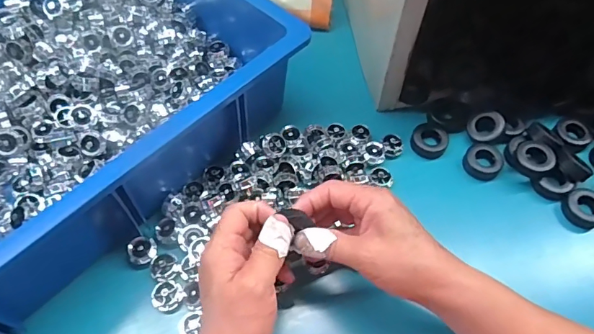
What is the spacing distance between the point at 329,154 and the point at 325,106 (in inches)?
3.33

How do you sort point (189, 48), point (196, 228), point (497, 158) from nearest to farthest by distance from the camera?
point (196, 228)
point (497, 158)
point (189, 48)

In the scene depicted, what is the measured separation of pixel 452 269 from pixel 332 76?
28.7 centimetres

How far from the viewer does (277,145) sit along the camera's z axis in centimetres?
46.3

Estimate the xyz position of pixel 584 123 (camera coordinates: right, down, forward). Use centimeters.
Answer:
(31.3, -4.8, 49.3)

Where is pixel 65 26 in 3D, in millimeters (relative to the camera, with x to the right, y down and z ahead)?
(-254, -154, 496)

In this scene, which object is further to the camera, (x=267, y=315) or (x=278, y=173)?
(x=278, y=173)

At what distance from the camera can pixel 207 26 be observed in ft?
1.738

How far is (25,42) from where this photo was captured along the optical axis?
46.3 cm

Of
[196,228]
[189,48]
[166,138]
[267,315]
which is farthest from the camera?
[189,48]

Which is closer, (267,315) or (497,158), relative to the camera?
(267,315)

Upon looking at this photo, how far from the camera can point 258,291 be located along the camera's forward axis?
0.990 feet

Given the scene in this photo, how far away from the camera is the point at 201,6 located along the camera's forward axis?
0.522 metres

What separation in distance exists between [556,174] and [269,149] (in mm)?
296

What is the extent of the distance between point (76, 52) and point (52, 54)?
0.023 m

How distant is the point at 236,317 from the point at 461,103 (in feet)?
1.093

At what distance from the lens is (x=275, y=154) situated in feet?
1.510

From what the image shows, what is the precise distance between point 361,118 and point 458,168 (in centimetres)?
11.8

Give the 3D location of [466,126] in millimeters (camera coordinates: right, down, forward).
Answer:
(183, -44, 487)

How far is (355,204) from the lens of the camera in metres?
0.345

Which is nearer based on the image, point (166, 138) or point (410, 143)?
point (166, 138)

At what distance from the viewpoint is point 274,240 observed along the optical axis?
12.84 inches

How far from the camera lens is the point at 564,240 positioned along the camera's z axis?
433 mm
